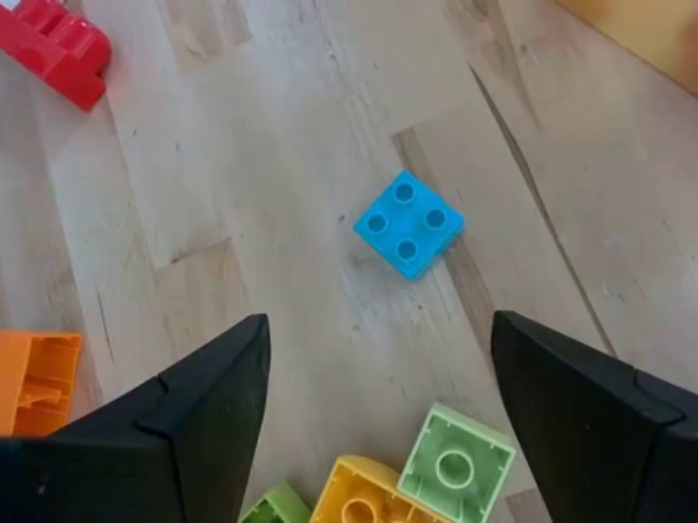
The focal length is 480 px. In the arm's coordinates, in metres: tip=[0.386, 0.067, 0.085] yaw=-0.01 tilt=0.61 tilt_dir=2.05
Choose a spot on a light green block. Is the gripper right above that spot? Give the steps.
Light green block: pixel (455, 458)
Where the gripper would land: (440, 340)
Gap right in the image ≈ 0.006 m
Gap up in the image ≈ -0.042 m
Image right, in the arm's axes = (cos(yaw), sin(yaw)) = (cos(-0.01), sin(-0.01)) = (1.000, -0.010)
Image up, in the arm's axes = (-sin(yaw), cos(yaw)) = (0.010, 1.000)
Move = gap right × image right + gap up × image up = 0.006 × (1.000, -0.010) + (-0.042) × (0.010, 1.000) = (0.006, -0.042) m
Target = tip + move = (0.386, 0.067) + (0.006, -0.042) = (0.392, 0.025) m
Distance to move = √(0.006² + (-0.042)²) = 0.042 m
Lined up (within 0.02 m)? 0.042 ≥ 0.02, so no
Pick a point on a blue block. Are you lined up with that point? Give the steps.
Blue block: pixel (407, 223)
Where the gripper would land: (440, 340)
Gap right in the image ≈ -0.008 m
Gap up in the image ≈ 0.045 m
Image right, in the arm's axes = (cos(yaw), sin(yaw)) = (cos(-0.01), sin(-0.01)) = (1.000, -0.010)
Image up, in the arm's axes = (-sin(yaw), cos(yaw)) = (0.010, 1.000)
Move = gap right × image right + gap up × image up = -0.008 × (1.000, -0.010) + 0.045 × (0.010, 1.000) = (-0.008, 0.045) m
Target = tip + move = (0.386, 0.067) + (-0.008, 0.045) = (0.378, 0.112) m
Distance to move = √((-0.008)² + 0.045²) = 0.046 m
Lined up (within 0.02 m)? 0.046 ≥ 0.02, so no
